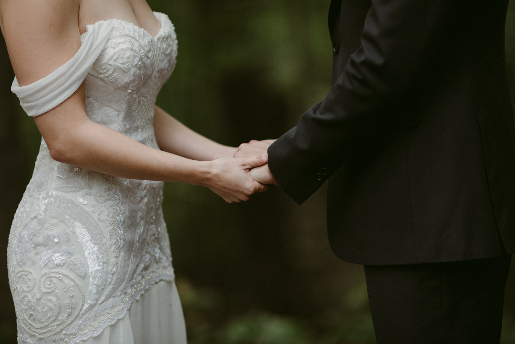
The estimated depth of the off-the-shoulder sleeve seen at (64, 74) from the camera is 36 in.
